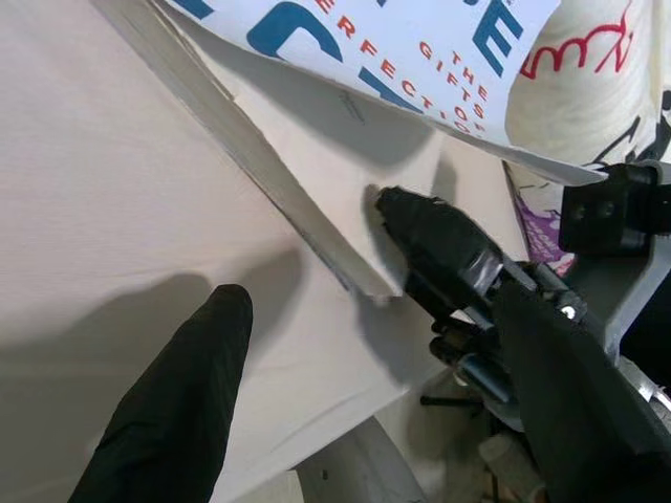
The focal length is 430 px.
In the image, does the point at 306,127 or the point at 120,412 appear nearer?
the point at 120,412

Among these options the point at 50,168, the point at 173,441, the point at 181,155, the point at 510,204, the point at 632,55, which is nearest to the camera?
the point at 173,441

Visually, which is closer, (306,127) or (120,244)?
(120,244)

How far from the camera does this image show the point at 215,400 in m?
0.073

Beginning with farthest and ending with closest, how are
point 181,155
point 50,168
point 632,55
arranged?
1. point 632,55
2. point 181,155
3. point 50,168

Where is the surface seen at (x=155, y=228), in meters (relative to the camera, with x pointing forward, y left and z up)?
(0.112, 0.047, 0.006)

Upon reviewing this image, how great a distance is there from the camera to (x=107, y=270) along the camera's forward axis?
0.338ft

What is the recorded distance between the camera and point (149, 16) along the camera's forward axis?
0.091 metres

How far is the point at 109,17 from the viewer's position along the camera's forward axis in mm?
96

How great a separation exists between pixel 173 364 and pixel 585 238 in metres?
0.189

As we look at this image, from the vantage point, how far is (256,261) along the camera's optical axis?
146mm

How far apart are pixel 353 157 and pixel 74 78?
8.9 cm

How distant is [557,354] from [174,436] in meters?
0.063

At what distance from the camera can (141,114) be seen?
10.7cm

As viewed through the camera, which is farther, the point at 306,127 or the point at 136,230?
the point at 306,127

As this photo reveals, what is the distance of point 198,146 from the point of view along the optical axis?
0.121 meters

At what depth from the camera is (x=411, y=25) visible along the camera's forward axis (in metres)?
0.165

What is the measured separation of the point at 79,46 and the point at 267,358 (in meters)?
0.106

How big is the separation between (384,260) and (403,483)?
20.5 centimetres

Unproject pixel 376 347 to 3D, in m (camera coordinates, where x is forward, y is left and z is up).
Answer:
(0.210, -0.019, -0.047)

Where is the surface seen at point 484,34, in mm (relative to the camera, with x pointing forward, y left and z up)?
(206, -70, 104)

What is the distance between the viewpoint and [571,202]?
203 mm

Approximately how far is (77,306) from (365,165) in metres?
0.106
